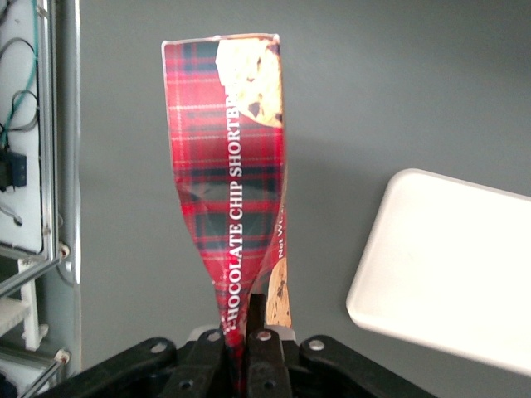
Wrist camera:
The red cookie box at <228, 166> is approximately 0.036 m in width.
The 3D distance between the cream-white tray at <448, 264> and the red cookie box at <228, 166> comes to 0.469 m.
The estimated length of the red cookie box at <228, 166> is 0.107 m.
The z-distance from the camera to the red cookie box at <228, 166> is 0.109 m.
